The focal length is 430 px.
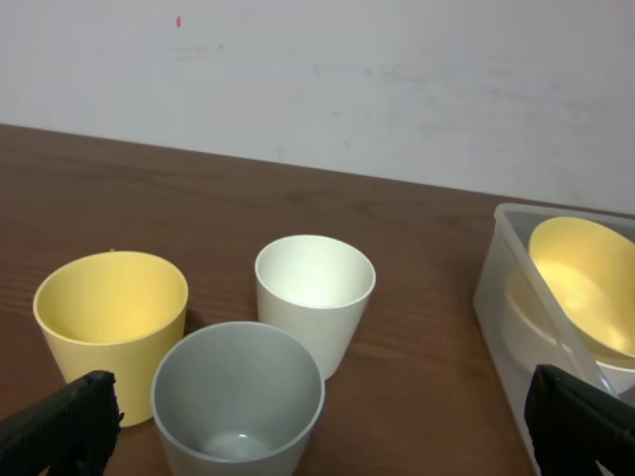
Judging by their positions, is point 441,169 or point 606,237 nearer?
point 606,237

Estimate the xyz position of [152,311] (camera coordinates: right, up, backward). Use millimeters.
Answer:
(-105, -47, -273)

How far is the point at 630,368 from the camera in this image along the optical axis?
0.931 feet

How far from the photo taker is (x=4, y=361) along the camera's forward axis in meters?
0.280

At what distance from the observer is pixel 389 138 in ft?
1.920

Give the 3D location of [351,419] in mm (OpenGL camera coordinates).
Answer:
(22, -119, -280)

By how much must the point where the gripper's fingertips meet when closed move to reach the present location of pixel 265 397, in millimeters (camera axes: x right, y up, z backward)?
(-28, -56, -145)

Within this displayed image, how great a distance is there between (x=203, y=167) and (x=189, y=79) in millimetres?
114

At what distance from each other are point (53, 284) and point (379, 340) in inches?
9.08

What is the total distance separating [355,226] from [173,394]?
1.043ft

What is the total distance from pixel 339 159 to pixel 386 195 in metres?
0.088

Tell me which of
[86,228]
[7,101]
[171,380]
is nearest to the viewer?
[171,380]

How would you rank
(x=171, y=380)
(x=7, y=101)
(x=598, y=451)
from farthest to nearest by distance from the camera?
(x=7, y=101) > (x=171, y=380) > (x=598, y=451)

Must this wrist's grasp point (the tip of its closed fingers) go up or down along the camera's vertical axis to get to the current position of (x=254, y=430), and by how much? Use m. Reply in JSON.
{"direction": "down", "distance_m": 0.081}

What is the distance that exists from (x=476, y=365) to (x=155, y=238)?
313 millimetres

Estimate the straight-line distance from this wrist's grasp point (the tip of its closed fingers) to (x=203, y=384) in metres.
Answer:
0.153

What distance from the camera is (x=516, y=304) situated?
0.322 meters

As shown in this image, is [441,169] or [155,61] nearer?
[155,61]

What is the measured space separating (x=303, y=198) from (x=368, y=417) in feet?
0.997

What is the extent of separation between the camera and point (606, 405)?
7.0 cm

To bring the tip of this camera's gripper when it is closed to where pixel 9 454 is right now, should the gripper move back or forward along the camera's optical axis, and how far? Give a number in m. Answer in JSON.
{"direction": "back", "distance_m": 0.029}

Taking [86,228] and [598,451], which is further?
[86,228]

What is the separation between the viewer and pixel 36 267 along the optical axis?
362 millimetres

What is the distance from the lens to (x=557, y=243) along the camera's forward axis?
0.359 metres

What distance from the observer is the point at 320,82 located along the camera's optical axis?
0.551 m

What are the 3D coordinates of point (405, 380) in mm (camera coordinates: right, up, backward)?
(64, -104, -314)

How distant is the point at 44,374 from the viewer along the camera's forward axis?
27.6 cm
